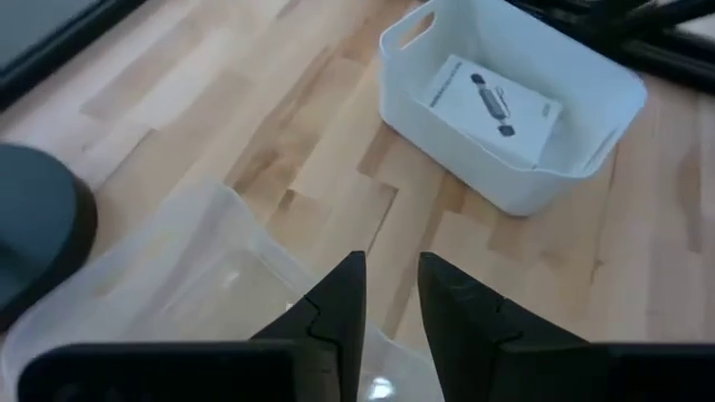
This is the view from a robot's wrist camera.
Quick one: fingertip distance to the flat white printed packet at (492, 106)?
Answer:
0.274m.
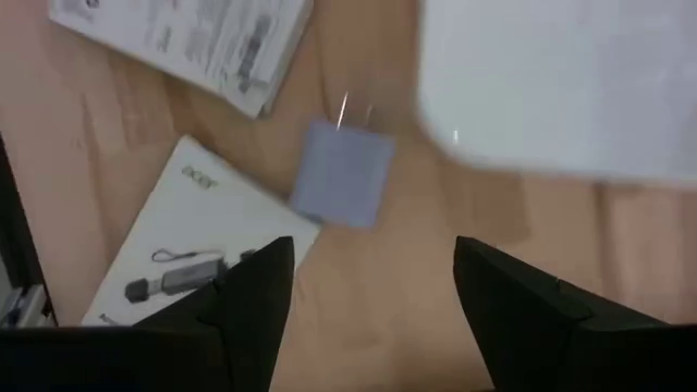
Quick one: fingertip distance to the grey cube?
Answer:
0.083m.
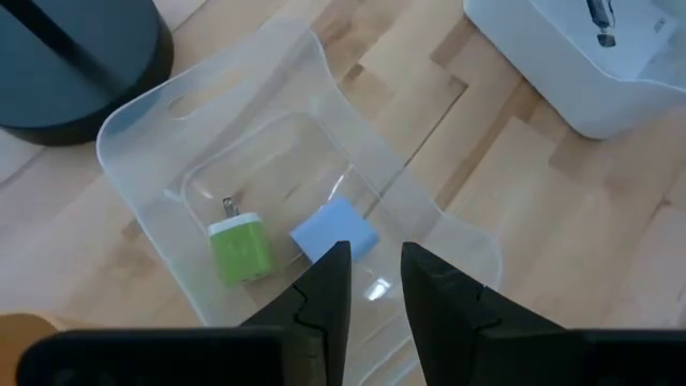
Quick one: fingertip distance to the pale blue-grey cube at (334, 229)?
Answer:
0.116m.
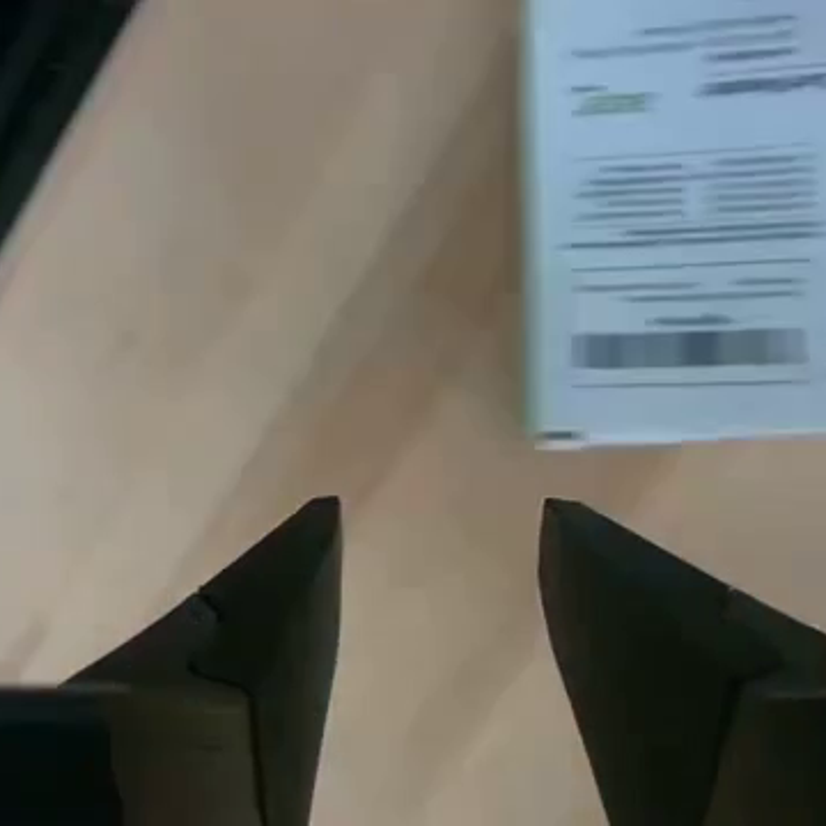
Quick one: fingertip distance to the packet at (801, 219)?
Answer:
0.076m.
